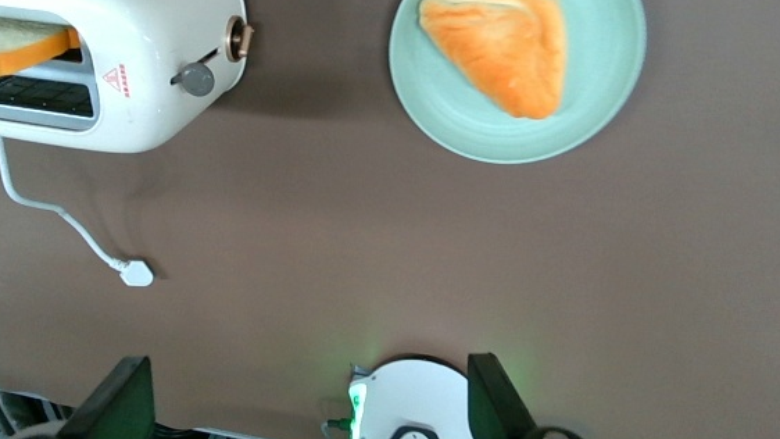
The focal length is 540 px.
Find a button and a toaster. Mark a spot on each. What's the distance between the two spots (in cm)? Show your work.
Button: pixel (193, 81), depth ≈ 37.1 cm
Toaster: pixel (108, 14), depth ≈ 34.4 cm
Offset in the image plane ≈ 6.1 cm
Depth offset = 37.1 − 34.4 = 2.7 cm
Distance = √(offset in the image plane² + depth offset²) = √(6.1² + 2.7²) = 6.7 cm
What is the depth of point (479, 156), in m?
0.495
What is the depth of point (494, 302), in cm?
59.6
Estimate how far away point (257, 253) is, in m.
0.635
